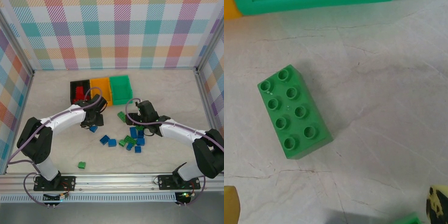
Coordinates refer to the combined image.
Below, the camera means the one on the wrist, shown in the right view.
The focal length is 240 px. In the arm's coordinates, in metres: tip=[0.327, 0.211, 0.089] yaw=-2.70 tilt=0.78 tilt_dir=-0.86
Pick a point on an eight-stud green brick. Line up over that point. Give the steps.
Eight-stud green brick: at (295, 112)
Going straight down, the gripper lands at: (361, 189)
Offset right in the picture ≈ -0.041 m
Offset up in the picture ≈ 0.052 m
Picture right, in the arm's axes = (cos(yaw), sin(yaw)) = (cos(-2.70), sin(-2.70)) = (-0.904, -0.427)
Picture up, in the arm's axes = (-sin(yaw), cos(yaw)) = (0.427, -0.904)
Move = offset right × picture right + offset up × picture up = -0.041 × (-0.904, -0.427) + 0.052 × (0.427, -0.904) = (0.059, -0.030) m
New position = tip + move = (0.327, 0.211) + (0.059, -0.030) = (0.386, 0.181) m
Length of the move = √(0.059² + (-0.030)²) = 0.066 m
Lined up already (within 0.02 m)? 0.066 ≥ 0.02, so no
